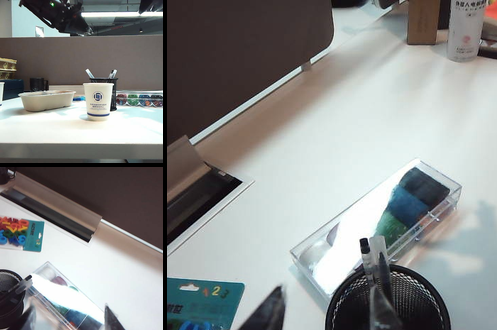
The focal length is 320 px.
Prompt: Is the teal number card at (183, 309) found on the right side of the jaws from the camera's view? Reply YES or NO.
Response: NO

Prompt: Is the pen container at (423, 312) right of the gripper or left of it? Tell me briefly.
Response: Right, judging by the image.

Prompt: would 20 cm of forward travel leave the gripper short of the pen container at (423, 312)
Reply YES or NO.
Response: NO

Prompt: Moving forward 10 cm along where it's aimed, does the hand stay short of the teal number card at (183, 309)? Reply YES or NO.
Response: YES

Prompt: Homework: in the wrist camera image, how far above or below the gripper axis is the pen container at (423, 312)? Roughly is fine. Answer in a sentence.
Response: Moving 15 cm down aligns it.

